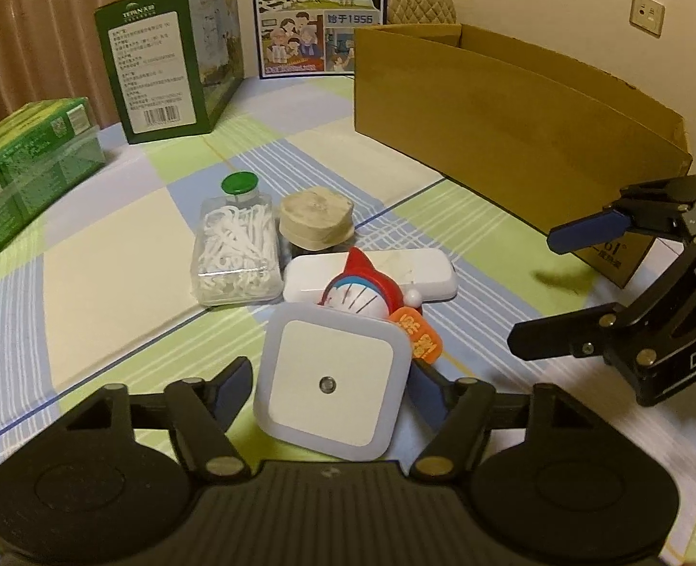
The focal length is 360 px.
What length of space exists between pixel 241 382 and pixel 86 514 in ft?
0.292

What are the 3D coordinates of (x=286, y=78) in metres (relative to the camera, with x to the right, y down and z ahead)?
(-0.106, -0.365, 0.562)

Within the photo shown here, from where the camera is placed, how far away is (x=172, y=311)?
22.1 cm

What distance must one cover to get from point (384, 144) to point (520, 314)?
0.245 m

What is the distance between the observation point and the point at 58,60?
73.1 cm

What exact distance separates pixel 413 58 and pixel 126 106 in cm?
35.1

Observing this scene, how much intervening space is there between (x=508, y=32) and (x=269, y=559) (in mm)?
1083

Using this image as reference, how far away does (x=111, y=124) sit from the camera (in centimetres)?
102.0

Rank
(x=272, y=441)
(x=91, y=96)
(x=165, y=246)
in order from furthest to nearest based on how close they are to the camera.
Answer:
(x=91, y=96)
(x=165, y=246)
(x=272, y=441)

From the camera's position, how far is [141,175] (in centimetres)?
33.9

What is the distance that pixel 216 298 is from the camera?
0.709 feet

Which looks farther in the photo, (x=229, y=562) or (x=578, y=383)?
(x=578, y=383)

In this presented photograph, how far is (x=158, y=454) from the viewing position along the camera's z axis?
0.058 m

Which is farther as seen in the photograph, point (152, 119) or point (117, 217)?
point (152, 119)

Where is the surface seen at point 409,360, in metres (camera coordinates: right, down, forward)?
(0.025, 0.032, 0.146)

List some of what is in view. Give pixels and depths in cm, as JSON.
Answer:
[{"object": "white remote", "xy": [417, 269], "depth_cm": 22.9}, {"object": "red toy", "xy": [364, 298], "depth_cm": 17.9}, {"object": "square night light", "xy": [333, 384], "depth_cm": 15.0}, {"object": "floss box", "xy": [237, 254], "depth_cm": 22.1}, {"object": "open carton", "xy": [508, 115], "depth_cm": 24.7}]

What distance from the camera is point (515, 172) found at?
272mm

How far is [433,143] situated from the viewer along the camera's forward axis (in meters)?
0.327
